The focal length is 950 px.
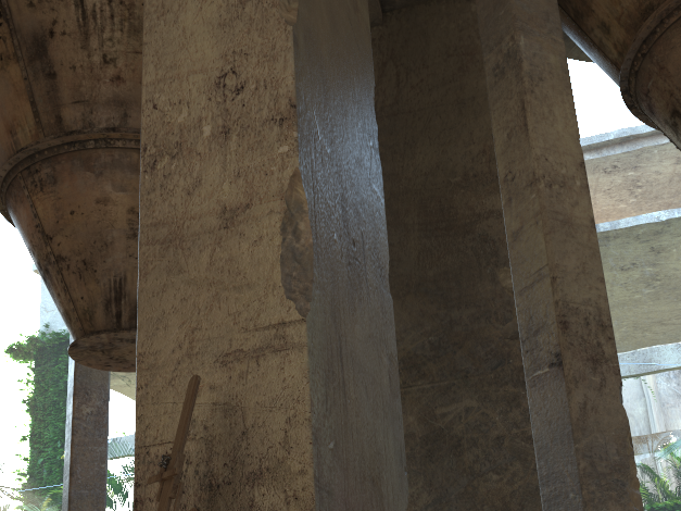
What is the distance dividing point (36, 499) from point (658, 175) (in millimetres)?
31607

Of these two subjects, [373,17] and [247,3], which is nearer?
[247,3]

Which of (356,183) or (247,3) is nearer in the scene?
(247,3)

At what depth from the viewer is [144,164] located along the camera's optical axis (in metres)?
3.59

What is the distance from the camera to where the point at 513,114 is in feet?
16.0

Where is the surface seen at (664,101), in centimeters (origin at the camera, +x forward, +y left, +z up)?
(609, -205, 97)

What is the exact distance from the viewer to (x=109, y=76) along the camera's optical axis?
21.9 ft

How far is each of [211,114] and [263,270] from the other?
693 mm

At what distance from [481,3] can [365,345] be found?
97.4 inches

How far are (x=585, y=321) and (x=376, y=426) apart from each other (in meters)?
1.28

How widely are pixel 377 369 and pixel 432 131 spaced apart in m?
3.95

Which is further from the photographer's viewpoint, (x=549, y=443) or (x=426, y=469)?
(x=426, y=469)

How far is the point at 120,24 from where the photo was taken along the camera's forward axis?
264 inches

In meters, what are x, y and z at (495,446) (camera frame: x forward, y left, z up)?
(6.33, -1.05, -1.29)

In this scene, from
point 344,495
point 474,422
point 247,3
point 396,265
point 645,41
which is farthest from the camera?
point 396,265

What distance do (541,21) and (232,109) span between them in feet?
7.29

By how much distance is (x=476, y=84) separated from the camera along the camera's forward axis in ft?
24.5

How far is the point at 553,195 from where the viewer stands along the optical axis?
4586mm

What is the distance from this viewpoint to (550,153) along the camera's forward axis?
470cm

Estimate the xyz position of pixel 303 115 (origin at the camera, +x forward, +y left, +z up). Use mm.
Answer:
(3521, 132, 501)

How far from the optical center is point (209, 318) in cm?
322

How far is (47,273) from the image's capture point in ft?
22.8

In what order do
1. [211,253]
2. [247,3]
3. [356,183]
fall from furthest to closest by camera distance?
[356,183] → [247,3] → [211,253]
